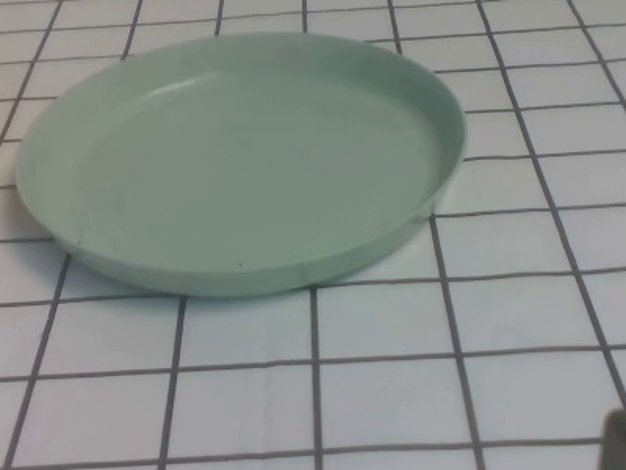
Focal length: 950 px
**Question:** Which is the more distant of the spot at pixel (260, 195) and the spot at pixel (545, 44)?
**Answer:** the spot at pixel (545, 44)

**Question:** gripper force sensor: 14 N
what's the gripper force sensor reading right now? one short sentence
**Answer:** the gripper force sensor reads 14 N.

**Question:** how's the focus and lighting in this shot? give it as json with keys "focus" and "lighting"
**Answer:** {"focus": "slightly soft", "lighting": "fairly even indoor-looking light with soft shadows"}

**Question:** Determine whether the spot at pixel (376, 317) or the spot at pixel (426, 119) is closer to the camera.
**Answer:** the spot at pixel (376, 317)

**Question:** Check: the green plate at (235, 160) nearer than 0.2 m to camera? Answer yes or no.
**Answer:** no

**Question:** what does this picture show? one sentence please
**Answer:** a pale green round plate with a raised rim sits on a white surface with a dark grid pattern, with a bit of something dark grey at the bottom right edge.

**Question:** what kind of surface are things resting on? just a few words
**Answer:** white surface with dark grid lines

